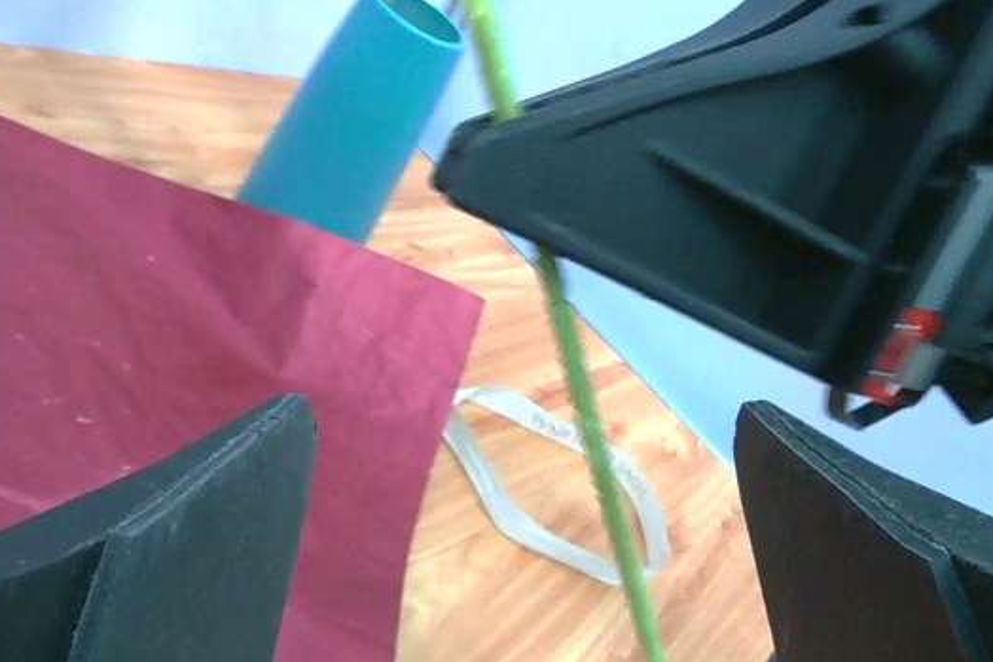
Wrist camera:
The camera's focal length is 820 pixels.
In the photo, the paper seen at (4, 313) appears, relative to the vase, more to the left.
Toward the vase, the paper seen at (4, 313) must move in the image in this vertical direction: up.
